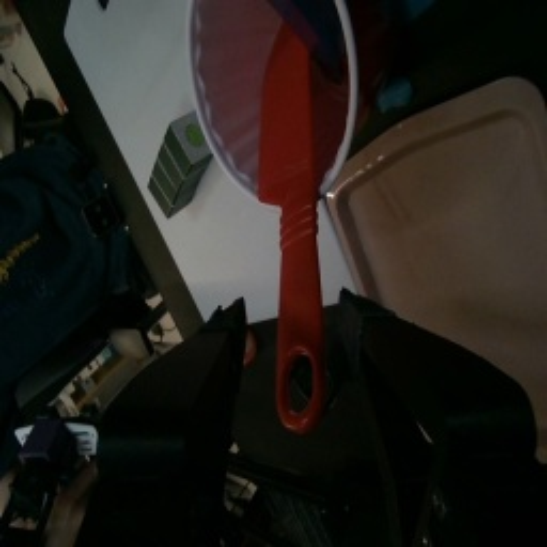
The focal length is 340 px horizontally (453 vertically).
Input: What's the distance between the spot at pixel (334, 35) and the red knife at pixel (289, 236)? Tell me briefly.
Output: I get 8.0 cm.
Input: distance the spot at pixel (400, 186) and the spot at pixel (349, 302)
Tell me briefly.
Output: Best guess: 14.6 cm.
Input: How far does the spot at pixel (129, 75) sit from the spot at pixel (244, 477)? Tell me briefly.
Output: 50.1 cm
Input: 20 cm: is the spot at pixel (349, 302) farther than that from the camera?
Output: No
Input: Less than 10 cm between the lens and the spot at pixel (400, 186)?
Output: No
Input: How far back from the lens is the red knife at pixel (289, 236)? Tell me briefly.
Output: Its depth is about 15.9 cm.
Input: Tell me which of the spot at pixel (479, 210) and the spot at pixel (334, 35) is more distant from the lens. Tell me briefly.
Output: The spot at pixel (479, 210) is further away.
